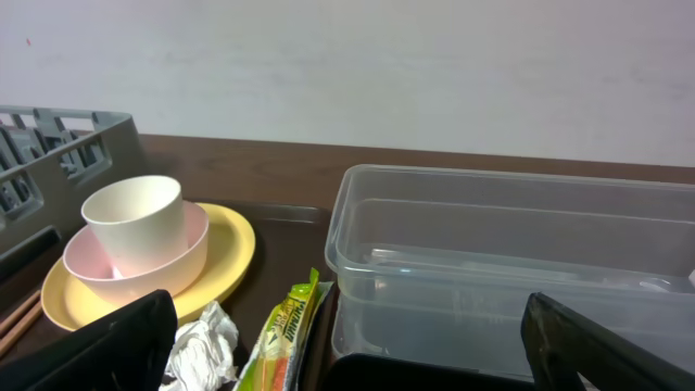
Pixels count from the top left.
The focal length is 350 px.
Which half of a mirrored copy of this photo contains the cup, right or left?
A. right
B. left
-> A.
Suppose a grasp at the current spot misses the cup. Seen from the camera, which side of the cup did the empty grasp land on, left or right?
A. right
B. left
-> A.
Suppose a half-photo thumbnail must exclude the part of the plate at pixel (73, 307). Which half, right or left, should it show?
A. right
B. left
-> A.
